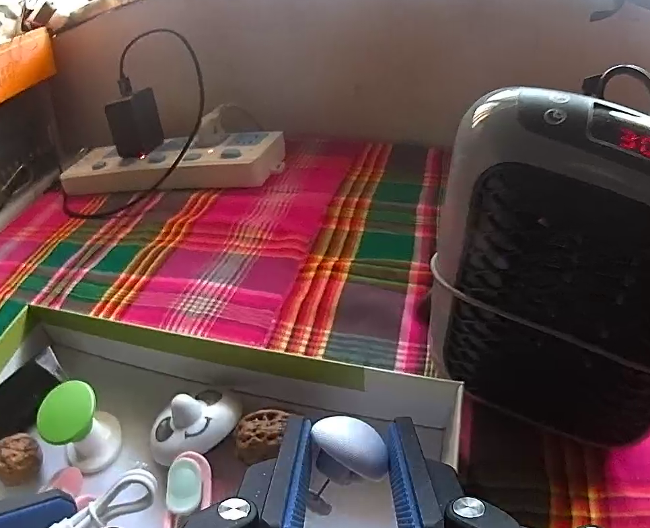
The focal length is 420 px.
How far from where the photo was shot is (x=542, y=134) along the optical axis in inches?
4.04

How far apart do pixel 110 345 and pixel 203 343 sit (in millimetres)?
67

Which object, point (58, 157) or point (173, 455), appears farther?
point (58, 157)

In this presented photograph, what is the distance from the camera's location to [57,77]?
46.4 centimetres

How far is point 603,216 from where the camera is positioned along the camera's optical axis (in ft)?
0.324

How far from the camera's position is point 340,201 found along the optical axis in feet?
1.071

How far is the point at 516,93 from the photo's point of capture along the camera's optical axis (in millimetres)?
114

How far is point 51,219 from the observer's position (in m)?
0.373

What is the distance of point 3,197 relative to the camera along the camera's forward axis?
1.435 ft

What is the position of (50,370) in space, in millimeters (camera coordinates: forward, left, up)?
(174, 142, -48)

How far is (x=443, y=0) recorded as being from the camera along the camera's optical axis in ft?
1.042

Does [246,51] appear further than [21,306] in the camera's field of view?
Yes

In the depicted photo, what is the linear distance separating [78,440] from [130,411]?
40 mm

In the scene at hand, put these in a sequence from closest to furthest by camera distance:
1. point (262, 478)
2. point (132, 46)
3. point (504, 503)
point (262, 478) → point (504, 503) → point (132, 46)

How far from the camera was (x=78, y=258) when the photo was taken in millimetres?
300

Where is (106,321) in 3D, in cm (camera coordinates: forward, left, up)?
(18.3, 10.8, -2.5)

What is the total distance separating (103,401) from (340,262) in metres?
0.162

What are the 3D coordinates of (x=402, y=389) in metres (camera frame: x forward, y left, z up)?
(0.151, -0.029, -0.048)

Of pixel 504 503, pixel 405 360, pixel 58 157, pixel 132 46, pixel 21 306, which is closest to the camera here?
pixel 504 503

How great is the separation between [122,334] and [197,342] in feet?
0.159

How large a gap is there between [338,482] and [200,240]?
22.8 cm

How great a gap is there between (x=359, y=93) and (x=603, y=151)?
13.49 inches
